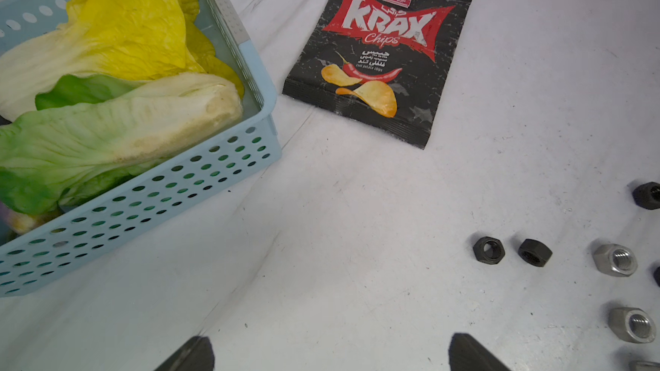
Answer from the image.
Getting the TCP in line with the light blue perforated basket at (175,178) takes 11.1 centimetres left and 1.3 centimetres up.
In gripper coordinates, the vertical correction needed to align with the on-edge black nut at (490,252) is 5.4 centimetres down.
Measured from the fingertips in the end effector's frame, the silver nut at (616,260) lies 25.7 centimetres right, 5.5 centimetres down and 11.1 centimetres forward.
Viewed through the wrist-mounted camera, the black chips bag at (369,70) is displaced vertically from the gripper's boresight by 8.1 centimetres up.
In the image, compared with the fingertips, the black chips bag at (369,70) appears higher.
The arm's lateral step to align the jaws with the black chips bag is 5.2 centimetres right.
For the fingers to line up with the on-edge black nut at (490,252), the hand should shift 15.2 centimetres right.
